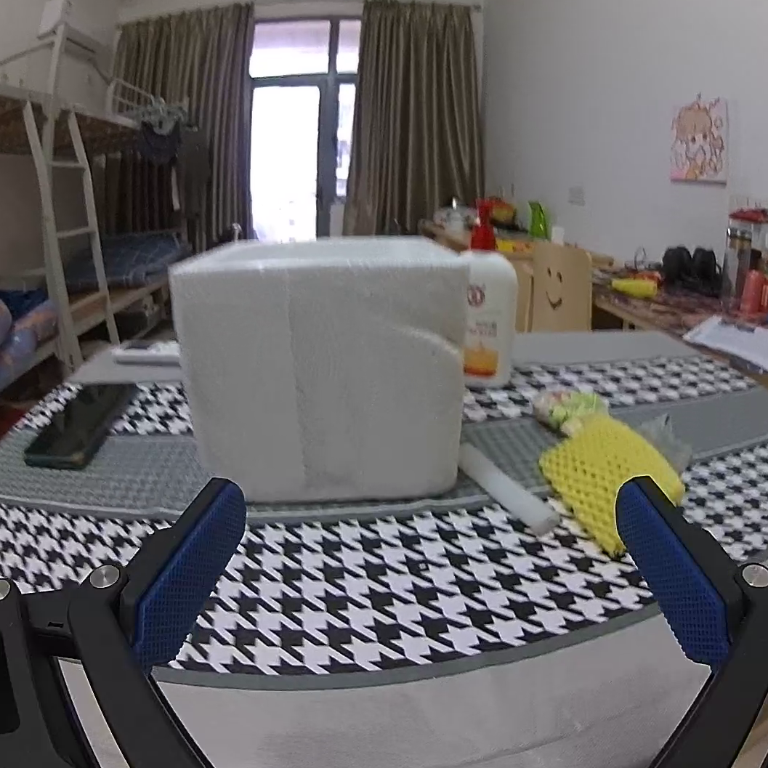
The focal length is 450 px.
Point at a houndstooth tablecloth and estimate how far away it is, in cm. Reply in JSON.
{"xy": [354, 578], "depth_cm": 23.1}
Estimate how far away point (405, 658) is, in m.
0.180
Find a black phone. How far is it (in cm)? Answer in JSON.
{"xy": [81, 426], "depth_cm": 32.8}
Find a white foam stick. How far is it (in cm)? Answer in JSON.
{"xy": [510, 491], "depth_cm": 30.3}
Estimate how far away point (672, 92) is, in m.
1.326
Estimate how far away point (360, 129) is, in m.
3.397
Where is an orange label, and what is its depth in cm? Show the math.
Position in the image: (488, 320)
Edge pixels: (480, 377), (484, 284)
Span in the image = √((484 - 480)² + (377 - 284)²) = 93 px
Physical span ≈ 10.0 cm
Depth = focal length × physical span / span in the image = 450 × 10.0 / 93 = 48.4 cm
